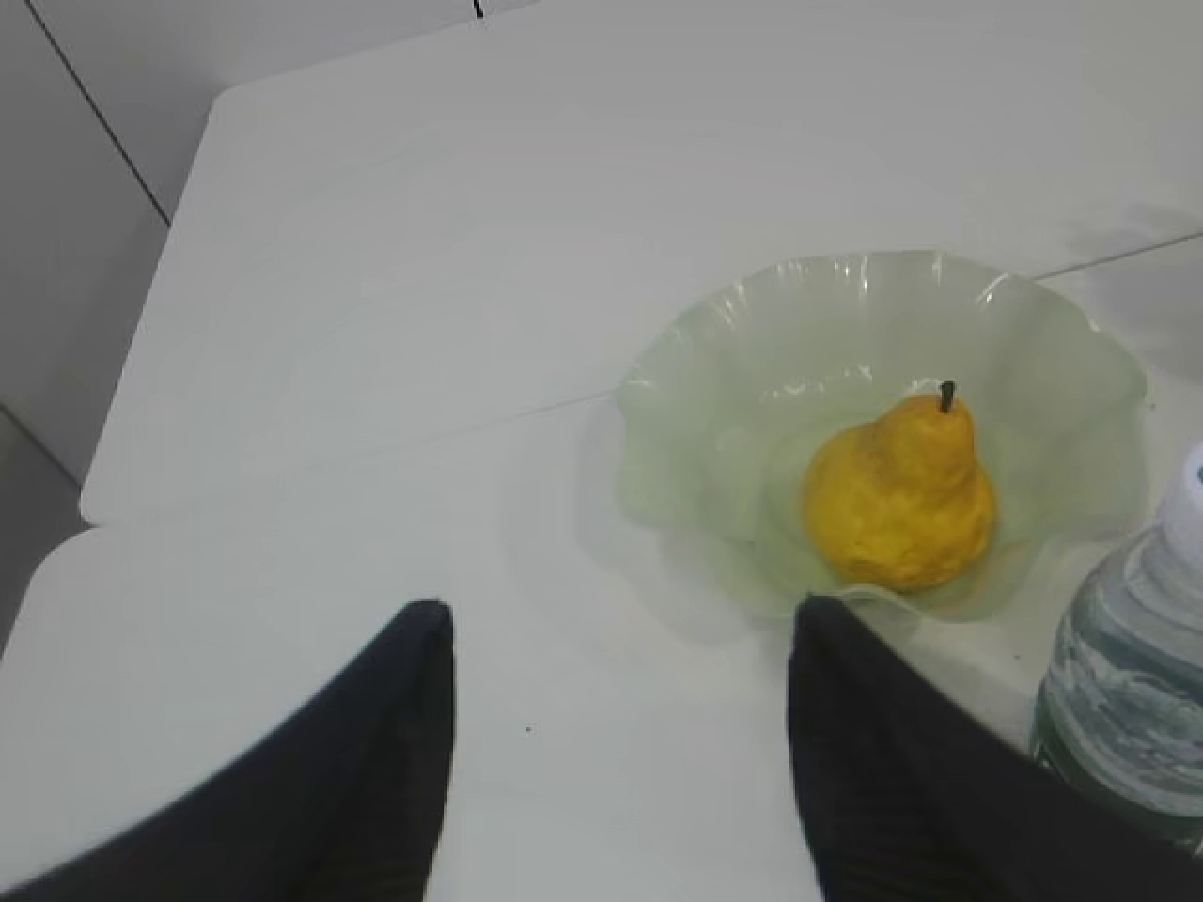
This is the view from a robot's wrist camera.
**Question:** Can you measure the plate @ (x=696, y=378) to the pear @ (x=899, y=493)? Tell me briefly.
**Answer:** Straight line: 5.3 in.

**Question:** Let's figure out how wide the pear @ (x=899, y=493) is. Tell me briefly.
**Answer:** About 2.8 in across.

